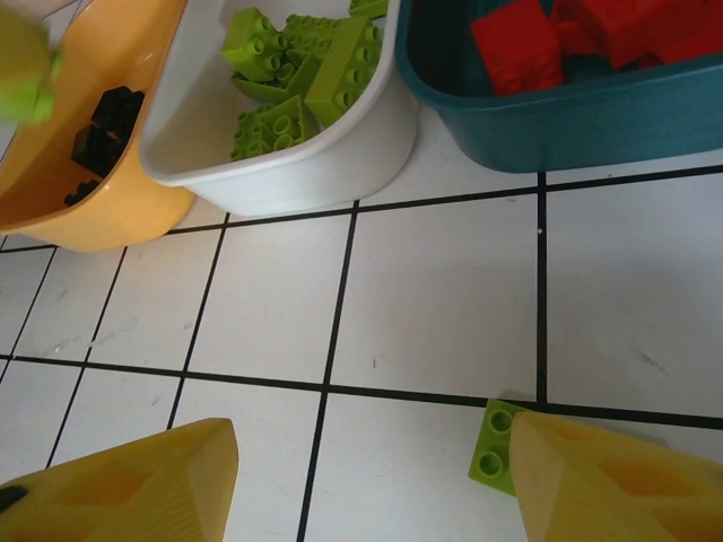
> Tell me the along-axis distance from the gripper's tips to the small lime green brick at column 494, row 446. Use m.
~0.053 metres
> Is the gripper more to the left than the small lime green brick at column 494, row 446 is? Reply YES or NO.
YES
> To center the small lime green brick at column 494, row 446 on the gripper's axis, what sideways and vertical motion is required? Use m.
0.048 metres right; 0.060 metres down
